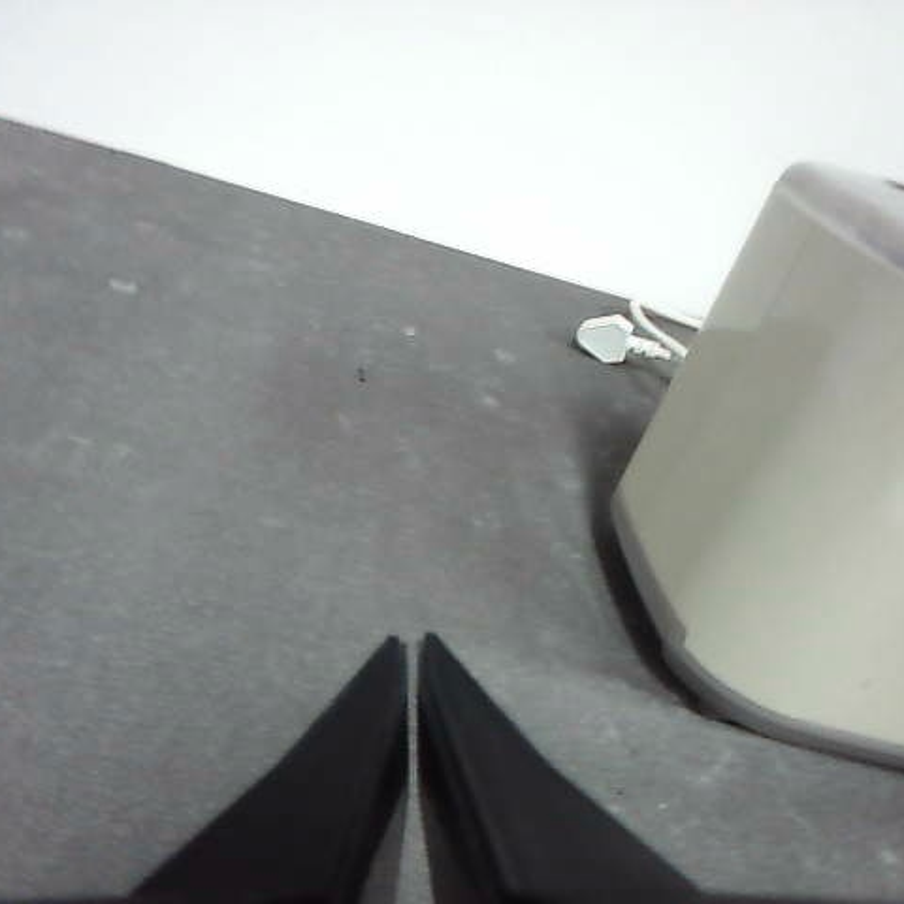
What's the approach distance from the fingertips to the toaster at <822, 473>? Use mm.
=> 149 millimeters along the approach axis.
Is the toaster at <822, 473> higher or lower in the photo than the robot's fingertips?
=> The toaster at <822, 473> is higher in the photo.
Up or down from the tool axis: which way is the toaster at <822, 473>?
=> Move the gripper down.
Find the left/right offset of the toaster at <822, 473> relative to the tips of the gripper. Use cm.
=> I'd say 12.9 centimeters to the right.
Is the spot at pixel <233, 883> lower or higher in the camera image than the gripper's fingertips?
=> In the camera image, the spot at pixel <233, 883> appears lower than the gripper's fingertips.
